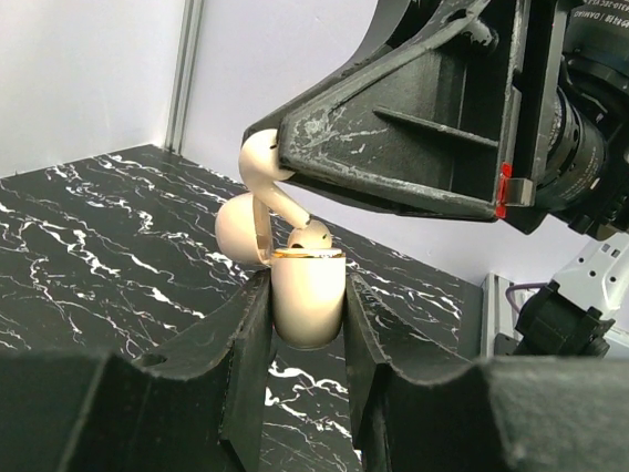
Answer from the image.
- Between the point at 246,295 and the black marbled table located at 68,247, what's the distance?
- 0.519m
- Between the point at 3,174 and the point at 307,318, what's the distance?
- 0.713m
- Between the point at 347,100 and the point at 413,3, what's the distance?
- 0.082m
